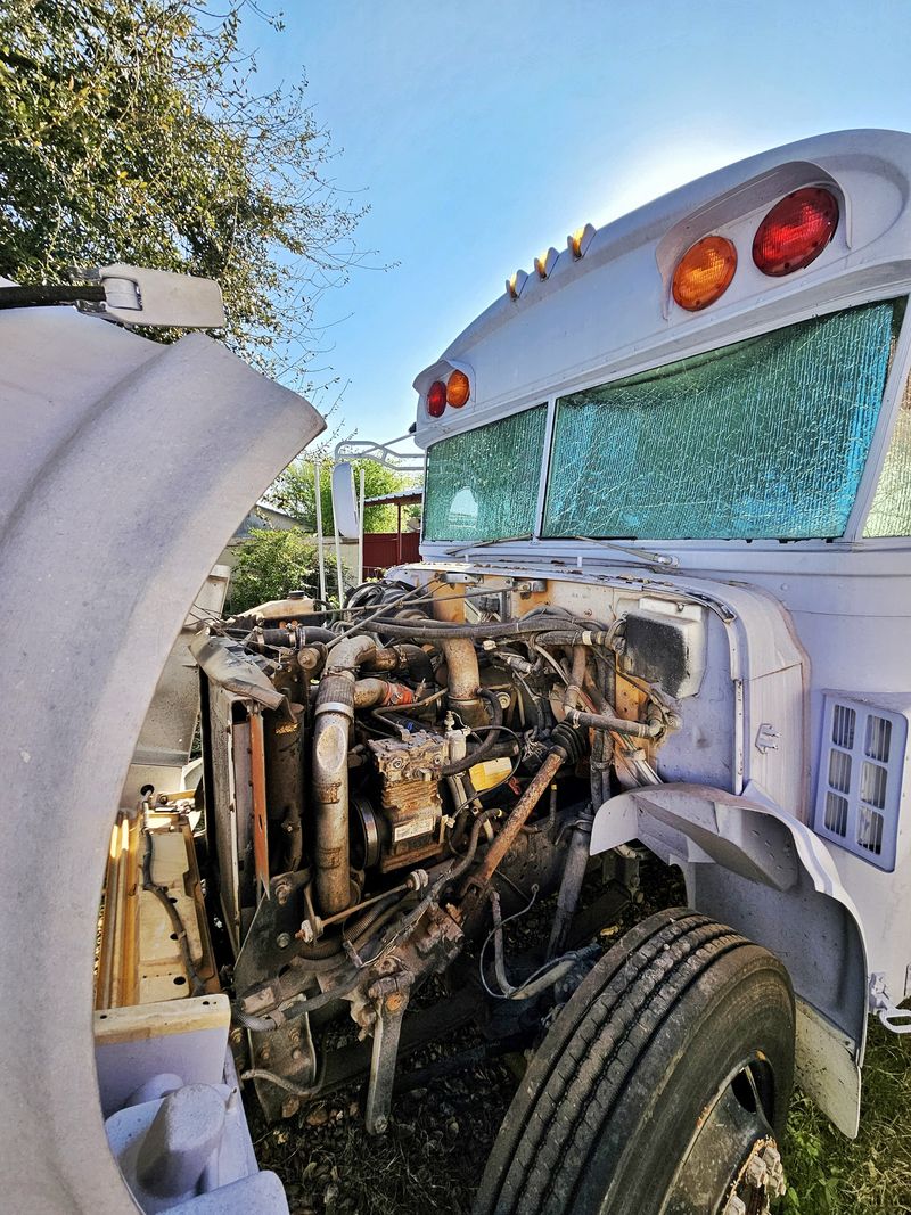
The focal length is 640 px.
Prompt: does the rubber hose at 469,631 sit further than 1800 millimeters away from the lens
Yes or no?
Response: No.

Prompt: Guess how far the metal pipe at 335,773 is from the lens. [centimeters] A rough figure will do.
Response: Maybe 110 centimeters.

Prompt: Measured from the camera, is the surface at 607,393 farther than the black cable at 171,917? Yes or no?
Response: Yes.

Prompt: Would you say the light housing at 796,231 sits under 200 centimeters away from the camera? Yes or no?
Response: Yes.

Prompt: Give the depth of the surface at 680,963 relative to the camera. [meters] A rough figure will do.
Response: About 1.04 meters.

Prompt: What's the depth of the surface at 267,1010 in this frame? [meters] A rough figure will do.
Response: Its depth is about 1.13 meters.

